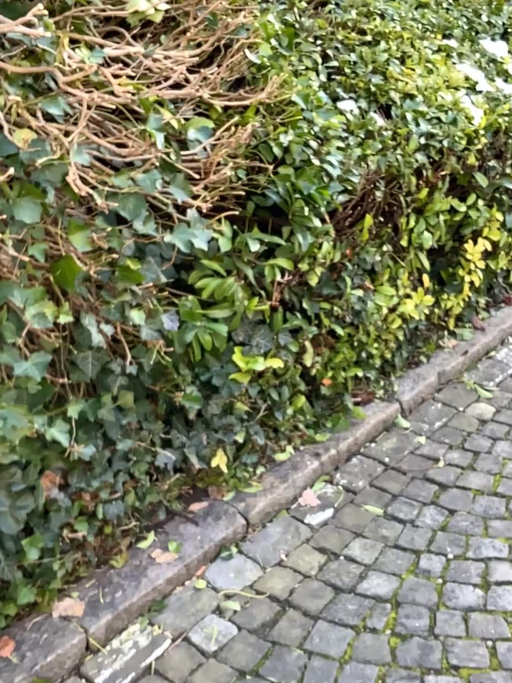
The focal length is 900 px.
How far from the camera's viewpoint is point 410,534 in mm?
2431

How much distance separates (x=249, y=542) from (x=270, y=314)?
64 cm

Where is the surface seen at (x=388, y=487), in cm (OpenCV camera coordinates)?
(39, 43, 262)

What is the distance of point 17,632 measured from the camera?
2.07m

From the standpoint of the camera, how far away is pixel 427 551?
2365 mm

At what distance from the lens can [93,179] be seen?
2.04 m

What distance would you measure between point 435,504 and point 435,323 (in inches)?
37.9

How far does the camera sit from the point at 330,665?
2.02 m

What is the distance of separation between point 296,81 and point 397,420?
112 cm

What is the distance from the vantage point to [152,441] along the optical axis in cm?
231

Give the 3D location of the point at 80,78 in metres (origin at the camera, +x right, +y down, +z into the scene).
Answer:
(-0.41, -0.62, 2.16)

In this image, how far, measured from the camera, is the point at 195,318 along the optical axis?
2371 mm

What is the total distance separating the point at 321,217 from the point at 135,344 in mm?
807

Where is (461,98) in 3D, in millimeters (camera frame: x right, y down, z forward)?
(760, -897, 3335)

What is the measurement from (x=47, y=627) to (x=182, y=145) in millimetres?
1265

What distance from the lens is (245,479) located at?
8.47 ft

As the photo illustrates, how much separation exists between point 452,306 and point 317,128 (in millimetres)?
1059

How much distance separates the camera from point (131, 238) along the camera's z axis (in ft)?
7.03
